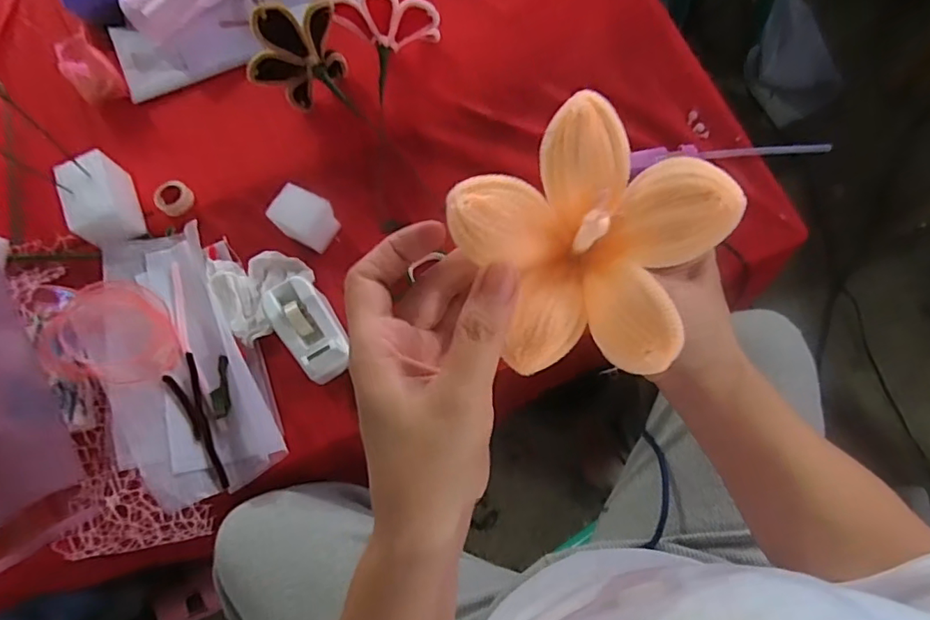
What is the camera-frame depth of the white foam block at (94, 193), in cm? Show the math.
Edge pixels: (85, 152), (113, 245)
True size across the line of sight ≈ 10.3 cm
Size in the image = √((113 − 85)² + (245 − 152)²) = 97 px
Focal length ≈ 530 px
Depth = focal length × true size / size in the image = 530 × 10.3 / 97 = 56.3 cm
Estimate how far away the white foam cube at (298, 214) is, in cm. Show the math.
Edge pixels: (272, 200), (336, 236)
True size across the line of sight ≈ 8.0 cm
Size in the image = √((336 − 272)² + (236 − 200)²) = 73 px
Depth = focal length × true size / size in the image = 530 × 8.0 / 73 = 58.1 cm
